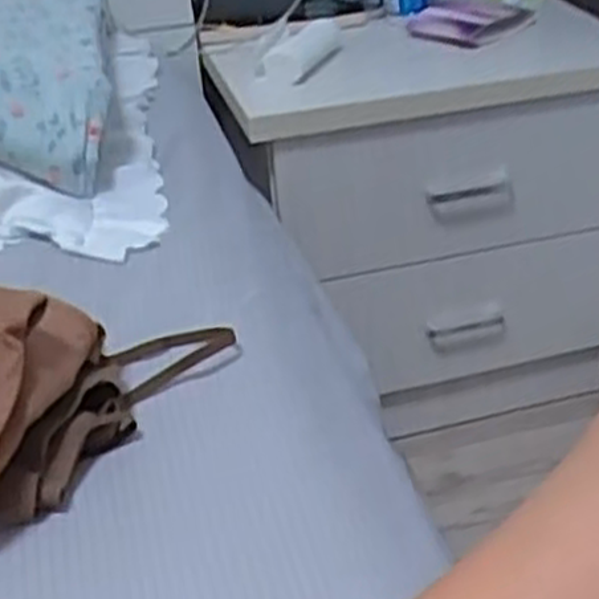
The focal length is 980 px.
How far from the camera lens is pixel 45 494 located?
50.9cm

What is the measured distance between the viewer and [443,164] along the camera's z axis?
3.500 feet

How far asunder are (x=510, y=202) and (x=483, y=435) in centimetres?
33.8

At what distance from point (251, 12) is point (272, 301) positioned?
1.959 ft

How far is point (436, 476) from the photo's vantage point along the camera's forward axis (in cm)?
123.8

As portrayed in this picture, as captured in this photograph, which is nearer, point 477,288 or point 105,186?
point 105,186

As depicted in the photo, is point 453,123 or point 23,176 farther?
point 453,123

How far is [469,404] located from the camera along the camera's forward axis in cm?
128.4

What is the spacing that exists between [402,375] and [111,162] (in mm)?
513

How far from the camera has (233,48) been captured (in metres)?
1.157

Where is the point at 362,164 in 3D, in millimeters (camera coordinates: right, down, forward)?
(68, -143, 1043)

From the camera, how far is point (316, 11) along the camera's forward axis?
121.3cm

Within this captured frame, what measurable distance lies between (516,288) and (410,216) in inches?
7.41

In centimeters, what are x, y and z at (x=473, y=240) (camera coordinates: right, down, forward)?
(20.3, -6.9, 113.0)

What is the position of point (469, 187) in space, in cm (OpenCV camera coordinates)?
(19.2, -12.6, 109.1)

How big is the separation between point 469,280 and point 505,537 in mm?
863

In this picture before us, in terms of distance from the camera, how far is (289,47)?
111.2cm

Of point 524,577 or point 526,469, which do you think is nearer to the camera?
point 524,577

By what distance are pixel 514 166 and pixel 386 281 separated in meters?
0.197

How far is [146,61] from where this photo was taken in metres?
1.109

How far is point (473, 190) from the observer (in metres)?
1.094

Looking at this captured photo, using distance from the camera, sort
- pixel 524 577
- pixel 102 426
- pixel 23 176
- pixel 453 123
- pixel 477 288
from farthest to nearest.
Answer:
pixel 477 288
pixel 453 123
pixel 23 176
pixel 102 426
pixel 524 577

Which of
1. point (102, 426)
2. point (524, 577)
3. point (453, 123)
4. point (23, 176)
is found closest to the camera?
point (524, 577)
